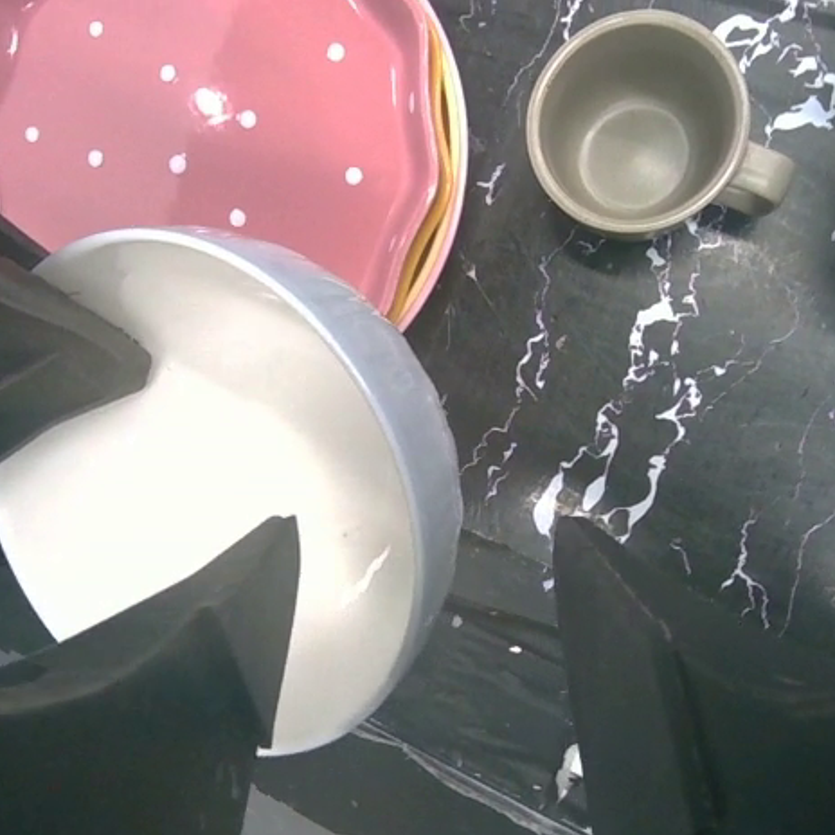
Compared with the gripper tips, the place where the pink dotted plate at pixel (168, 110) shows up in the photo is higher.
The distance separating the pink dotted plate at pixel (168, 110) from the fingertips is 8.3in.
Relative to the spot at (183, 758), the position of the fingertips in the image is higher.
